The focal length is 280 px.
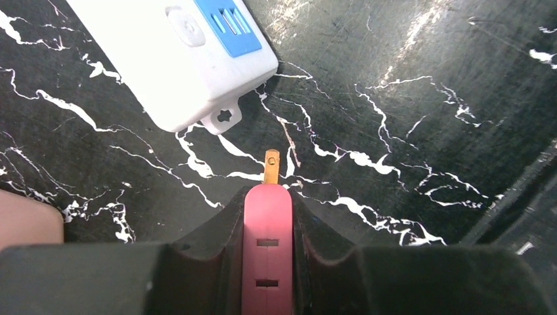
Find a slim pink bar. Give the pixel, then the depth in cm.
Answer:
[267,249], 9.8 cm

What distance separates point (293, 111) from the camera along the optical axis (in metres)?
0.18

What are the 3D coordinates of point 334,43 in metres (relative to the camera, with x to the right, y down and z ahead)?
(0.035, -0.068, 0.164)

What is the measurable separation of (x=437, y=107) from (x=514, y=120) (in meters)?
0.04

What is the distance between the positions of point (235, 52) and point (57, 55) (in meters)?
0.15

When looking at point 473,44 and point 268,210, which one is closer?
point 268,210

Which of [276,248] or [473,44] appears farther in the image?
[473,44]

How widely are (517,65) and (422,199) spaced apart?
9.3 centimetres

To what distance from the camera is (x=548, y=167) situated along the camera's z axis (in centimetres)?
17.1

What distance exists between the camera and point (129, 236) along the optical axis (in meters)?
0.24

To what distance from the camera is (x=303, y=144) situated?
0.615ft

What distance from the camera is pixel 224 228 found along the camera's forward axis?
3.58 inches

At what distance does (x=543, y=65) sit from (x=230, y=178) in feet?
0.64

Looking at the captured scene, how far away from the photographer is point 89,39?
18.4 centimetres

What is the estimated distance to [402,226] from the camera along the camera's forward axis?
197 mm

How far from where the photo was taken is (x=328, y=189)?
0.20m

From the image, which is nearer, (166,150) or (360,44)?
(360,44)

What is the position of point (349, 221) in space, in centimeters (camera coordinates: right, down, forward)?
(5.4, 4.4, 20.1)
